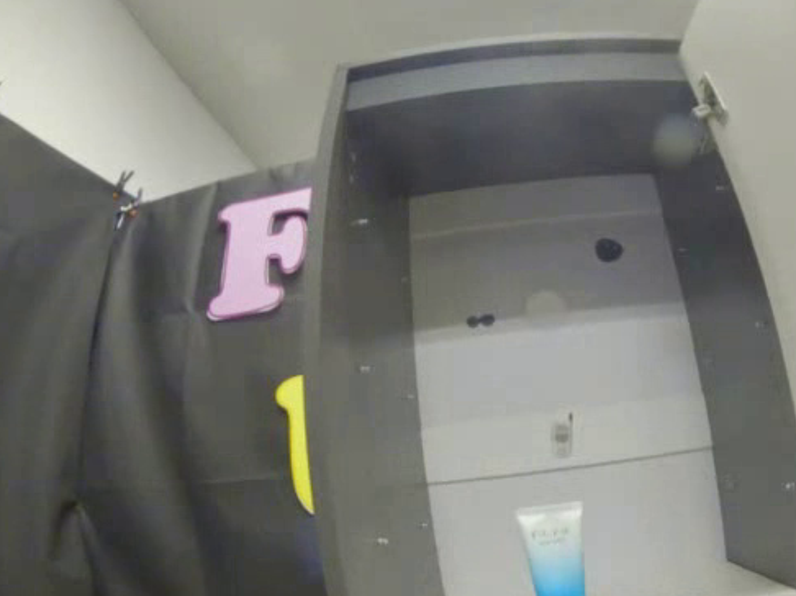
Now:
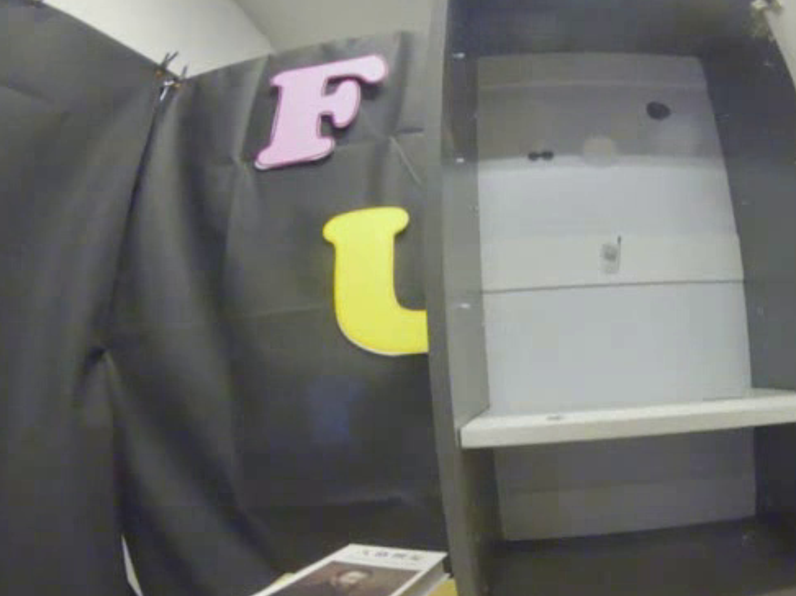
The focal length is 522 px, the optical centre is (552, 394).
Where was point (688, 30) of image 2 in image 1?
[628, 149]
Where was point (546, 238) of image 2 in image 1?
[490, 414]
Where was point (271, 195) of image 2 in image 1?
[223, 351]
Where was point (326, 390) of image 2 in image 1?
[289, 560]
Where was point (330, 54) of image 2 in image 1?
[277, 184]
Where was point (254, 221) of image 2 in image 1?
[208, 380]
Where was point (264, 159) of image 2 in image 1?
[215, 309]
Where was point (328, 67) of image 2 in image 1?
[274, 200]
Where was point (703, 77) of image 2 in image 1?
[658, 201]
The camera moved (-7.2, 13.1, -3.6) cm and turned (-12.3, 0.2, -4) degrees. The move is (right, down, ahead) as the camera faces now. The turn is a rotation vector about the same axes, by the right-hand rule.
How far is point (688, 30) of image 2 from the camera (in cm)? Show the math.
Same point in image 1: (628, 149)
Lens distortion: too large to triangulate
Depth: about 61.0 cm
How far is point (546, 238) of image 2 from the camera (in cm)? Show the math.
Same point in image 1: (490, 414)
Lens distortion: too large to triangulate
Depth: about 71.5 cm
